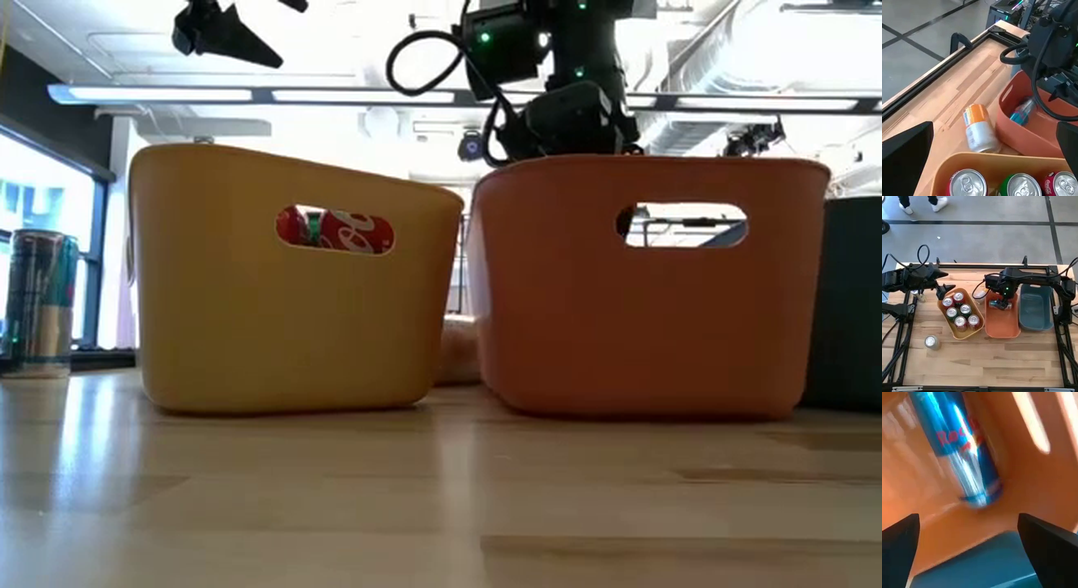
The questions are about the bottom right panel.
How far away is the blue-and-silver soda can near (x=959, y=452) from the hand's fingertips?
7.9cm.
